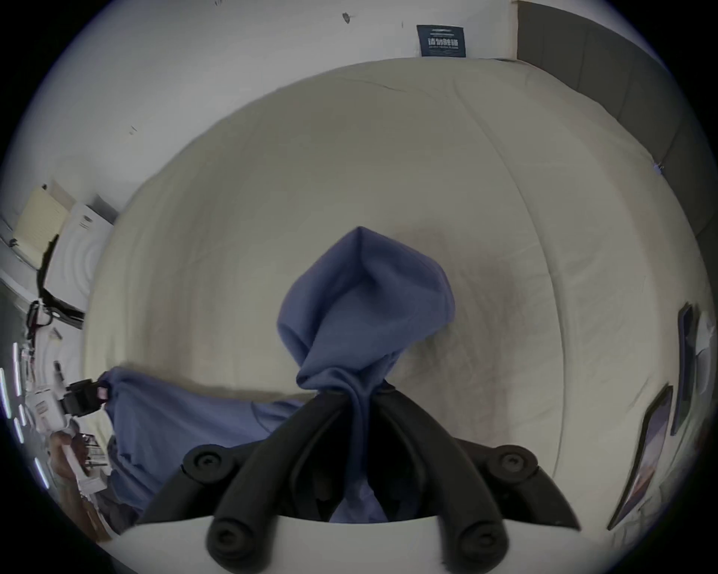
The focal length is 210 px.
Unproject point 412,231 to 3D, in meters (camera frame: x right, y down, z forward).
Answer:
(0.035, -0.037, 0.136)

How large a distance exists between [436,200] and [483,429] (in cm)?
15.2

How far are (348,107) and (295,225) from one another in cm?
21.7

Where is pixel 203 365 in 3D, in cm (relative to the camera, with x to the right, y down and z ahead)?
(-12.9, 6.4, 13.7)

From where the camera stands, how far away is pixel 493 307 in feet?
0.353

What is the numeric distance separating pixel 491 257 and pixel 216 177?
0.353 metres

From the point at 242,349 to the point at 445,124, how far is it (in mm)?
285

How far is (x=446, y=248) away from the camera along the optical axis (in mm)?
126

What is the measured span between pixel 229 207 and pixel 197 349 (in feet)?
0.499

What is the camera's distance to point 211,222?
198 millimetres

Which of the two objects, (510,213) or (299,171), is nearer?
(510,213)

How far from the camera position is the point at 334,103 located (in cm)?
24.9

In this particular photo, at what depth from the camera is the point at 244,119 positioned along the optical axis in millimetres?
360

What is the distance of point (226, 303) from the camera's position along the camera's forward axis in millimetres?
151

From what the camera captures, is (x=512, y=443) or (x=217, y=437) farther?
(x=217, y=437)

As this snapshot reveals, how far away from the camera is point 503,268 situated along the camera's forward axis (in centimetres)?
11.3

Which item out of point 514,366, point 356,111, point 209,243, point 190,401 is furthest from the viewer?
point 356,111

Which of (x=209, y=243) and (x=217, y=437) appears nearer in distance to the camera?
(x=217, y=437)

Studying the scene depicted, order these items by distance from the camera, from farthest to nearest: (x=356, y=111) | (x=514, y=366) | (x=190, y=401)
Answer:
(x=356, y=111)
(x=190, y=401)
(x=514, y=366)

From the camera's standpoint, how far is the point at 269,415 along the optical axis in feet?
0.368

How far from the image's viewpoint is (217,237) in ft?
0.602

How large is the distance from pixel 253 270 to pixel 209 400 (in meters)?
0.111

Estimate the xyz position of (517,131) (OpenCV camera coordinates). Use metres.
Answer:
(0.176, -0.174, 0.149)
